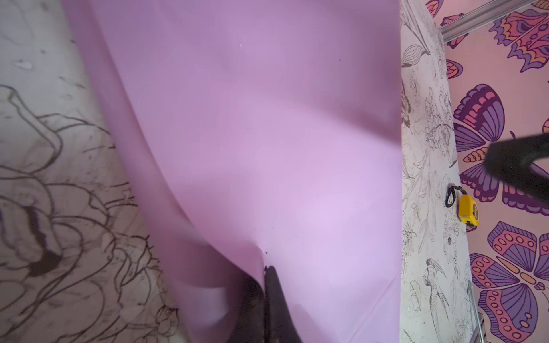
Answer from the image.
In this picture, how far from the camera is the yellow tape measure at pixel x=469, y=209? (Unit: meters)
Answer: 0.425 m.
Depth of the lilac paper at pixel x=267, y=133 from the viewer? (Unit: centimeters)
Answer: 10.0 cm.
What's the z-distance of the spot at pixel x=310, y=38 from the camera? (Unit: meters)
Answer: 0.123 m.
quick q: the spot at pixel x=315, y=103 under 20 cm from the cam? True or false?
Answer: True.
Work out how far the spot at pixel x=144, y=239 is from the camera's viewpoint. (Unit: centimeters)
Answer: 8.7 cm.
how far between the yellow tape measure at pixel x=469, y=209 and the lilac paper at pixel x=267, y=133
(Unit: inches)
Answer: 22.4 in.
